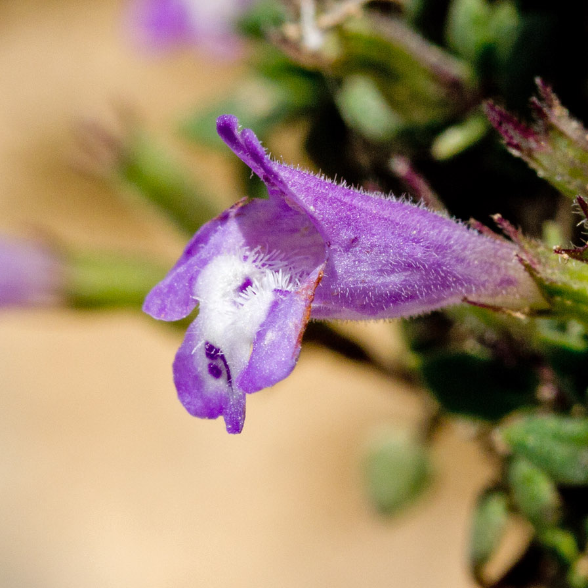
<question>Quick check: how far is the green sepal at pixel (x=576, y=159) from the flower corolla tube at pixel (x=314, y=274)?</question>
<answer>I get 0.4 inches.</answer>
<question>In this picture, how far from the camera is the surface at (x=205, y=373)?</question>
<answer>That's 1.7 inches.</answer>
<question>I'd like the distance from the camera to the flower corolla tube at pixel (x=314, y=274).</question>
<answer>Estimated at 1.7 inches.</answer>
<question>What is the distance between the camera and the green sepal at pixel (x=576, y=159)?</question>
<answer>I'd estimate 1.9 inches.</answer>
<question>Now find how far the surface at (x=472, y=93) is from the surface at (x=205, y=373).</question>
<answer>Estimated: 0.9 inches.</answer>
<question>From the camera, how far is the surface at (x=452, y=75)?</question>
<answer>Approximately 2.4 inches.</answer>
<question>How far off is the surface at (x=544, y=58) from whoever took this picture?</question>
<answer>Roughly 2.2 inches.</answer>
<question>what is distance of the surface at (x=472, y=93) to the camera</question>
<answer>Roughly 2.4 inches.</answer>
